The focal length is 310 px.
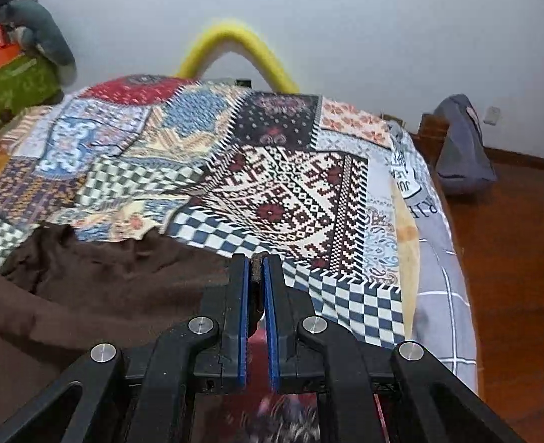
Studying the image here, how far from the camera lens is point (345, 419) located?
0.051m

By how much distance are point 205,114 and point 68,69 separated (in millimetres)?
1327

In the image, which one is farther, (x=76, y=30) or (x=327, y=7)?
(x=76, y=30)

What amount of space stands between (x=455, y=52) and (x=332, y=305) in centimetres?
128.4

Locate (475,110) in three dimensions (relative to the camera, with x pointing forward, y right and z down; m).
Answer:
(1.171, 0.977, -0.492)

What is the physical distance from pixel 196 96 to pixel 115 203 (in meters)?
0.288

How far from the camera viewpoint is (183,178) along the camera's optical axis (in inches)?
16.43

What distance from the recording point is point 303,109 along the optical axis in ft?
1.716

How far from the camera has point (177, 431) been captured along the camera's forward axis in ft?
0.158

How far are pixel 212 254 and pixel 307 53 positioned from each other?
44.46 inches

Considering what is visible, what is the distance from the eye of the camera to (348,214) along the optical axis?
39.4 cm

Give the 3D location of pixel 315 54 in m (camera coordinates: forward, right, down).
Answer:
(1.122, 0.188, -0.669)

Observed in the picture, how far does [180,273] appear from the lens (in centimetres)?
24.2

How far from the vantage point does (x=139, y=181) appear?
0.425 meters

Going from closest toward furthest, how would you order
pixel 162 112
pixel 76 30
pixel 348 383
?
pixel 348 383 < pixel 162 112 < pixel 76 30

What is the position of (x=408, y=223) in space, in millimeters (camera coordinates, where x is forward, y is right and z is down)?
(389, 183, 6)

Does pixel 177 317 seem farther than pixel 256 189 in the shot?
No

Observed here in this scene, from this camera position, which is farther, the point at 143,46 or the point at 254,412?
the point at 143,46

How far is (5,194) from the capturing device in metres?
0.419

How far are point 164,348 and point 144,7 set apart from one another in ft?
4.662

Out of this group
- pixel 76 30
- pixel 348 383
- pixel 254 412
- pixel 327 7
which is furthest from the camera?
pixel 76 30

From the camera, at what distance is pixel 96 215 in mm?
368

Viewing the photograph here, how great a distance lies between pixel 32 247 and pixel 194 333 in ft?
0.995
